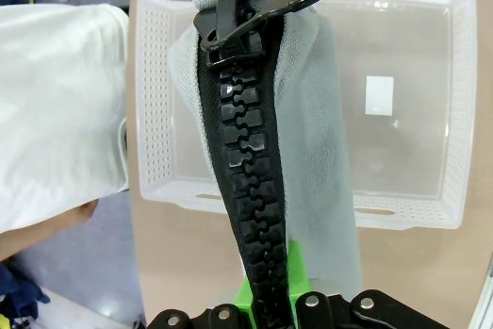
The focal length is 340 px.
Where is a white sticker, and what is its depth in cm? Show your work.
Location: (378, 87)
Edges: (378, 114), (380, 76)
Apparent size = sqrt((380 - 378)**2 + (114 - 76)**2) = 38 px
Real size ~ 5.0 cm
Distance = focal length * real size / apparent size = 340 * 5.0 / 38 = 44.7 cm
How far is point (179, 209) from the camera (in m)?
0.545
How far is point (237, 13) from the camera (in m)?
0.107
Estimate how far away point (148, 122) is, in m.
0.461
